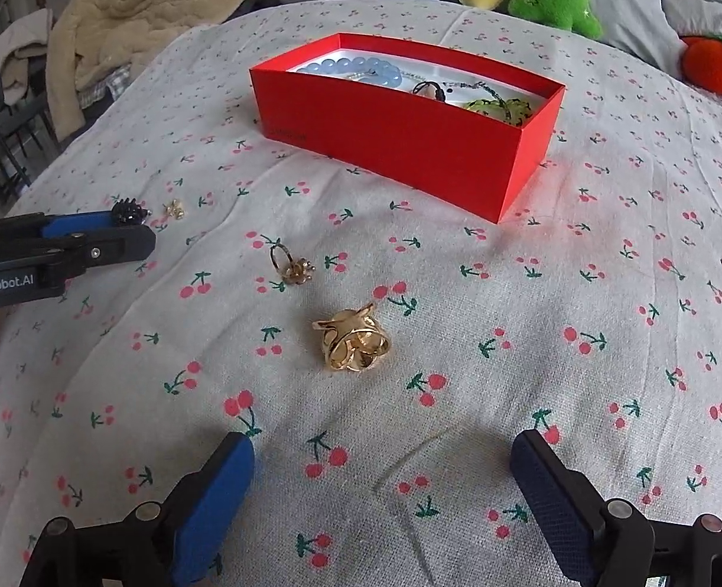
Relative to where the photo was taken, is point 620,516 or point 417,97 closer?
point 620,516

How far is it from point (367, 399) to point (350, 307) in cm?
4.2

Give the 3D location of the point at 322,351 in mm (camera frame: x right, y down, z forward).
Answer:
(-14, 21, 132)

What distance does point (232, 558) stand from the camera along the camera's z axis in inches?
3.18

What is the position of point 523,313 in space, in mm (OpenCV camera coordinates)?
(64, 7, 134)

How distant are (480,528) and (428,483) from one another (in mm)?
21

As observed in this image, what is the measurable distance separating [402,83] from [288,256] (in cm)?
13.9

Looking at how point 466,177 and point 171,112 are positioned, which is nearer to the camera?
point 466,177

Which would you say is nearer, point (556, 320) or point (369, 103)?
point (556, 320)

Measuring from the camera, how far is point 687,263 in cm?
14.5

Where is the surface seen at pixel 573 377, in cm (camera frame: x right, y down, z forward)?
(7.8, 2.9, 11.4)

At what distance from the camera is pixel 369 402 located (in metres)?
0.116

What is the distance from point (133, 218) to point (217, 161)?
6.7 cm

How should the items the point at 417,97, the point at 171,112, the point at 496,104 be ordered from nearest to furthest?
1. the point at 417,97
2. the point at 496,104
3. the point at 171,112

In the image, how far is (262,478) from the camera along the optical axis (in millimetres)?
99

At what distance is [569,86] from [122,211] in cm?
38.7

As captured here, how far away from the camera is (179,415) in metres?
0.116

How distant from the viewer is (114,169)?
25.2 cm

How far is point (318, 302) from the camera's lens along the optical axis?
148mm

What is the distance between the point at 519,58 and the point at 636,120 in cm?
13.7

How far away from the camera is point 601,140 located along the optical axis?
0.212 m

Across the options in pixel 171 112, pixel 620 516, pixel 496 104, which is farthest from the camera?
pixel 171 112

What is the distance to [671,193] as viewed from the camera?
0.181 metres
